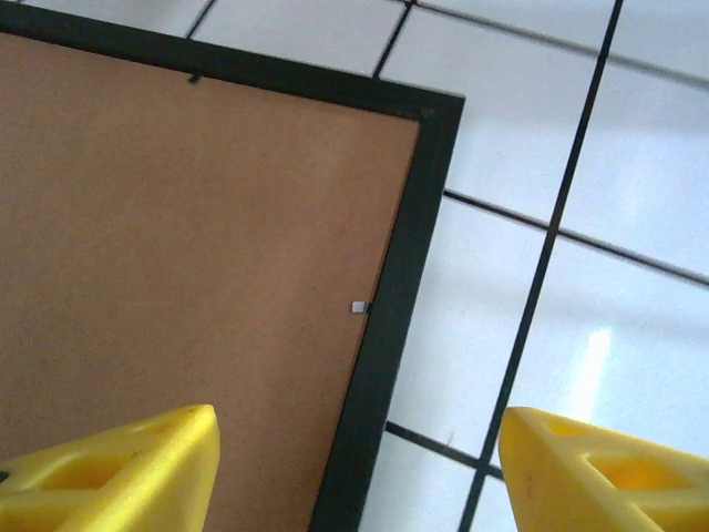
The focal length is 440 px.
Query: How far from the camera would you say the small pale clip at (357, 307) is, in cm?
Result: 17 cm
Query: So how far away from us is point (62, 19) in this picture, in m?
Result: 0.22 m
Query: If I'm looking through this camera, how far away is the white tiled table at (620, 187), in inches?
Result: 7 in
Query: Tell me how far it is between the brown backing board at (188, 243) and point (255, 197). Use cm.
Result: 3 cm
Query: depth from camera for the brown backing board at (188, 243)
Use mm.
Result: 182 mm
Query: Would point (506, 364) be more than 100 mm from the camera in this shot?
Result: yes
